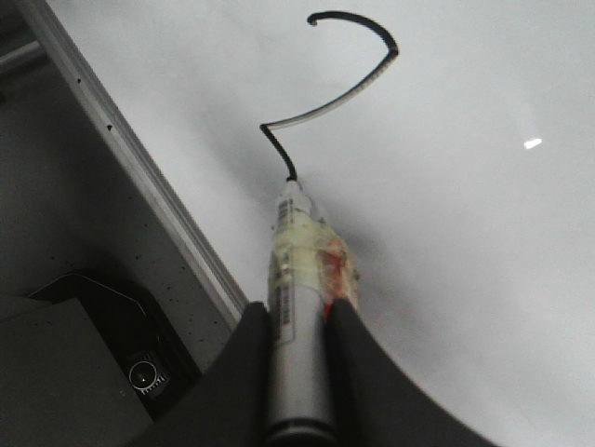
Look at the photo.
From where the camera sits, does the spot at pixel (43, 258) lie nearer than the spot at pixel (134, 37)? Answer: no
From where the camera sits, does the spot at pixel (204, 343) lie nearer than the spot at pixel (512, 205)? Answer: no
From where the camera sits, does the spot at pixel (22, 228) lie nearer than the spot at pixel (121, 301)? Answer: no
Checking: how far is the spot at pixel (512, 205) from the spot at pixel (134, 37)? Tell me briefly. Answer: About 19.2 cm apart.
